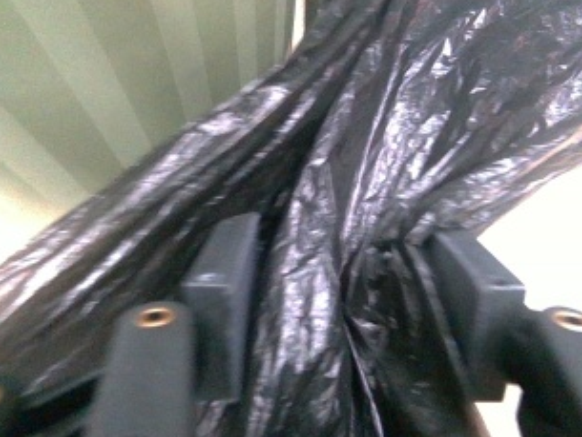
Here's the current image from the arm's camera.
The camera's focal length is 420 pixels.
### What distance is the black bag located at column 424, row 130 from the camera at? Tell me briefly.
The depth is 11 cm.

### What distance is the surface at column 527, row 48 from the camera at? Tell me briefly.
The depth is 13 cm.

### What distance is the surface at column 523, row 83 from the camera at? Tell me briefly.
The depth is 12 cm.

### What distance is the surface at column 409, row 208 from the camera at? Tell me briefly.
The depth is 10 cm.

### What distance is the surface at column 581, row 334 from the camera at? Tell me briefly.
The depth is 6 cm.

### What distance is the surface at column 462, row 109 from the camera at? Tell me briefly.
The depth is 12 cm.

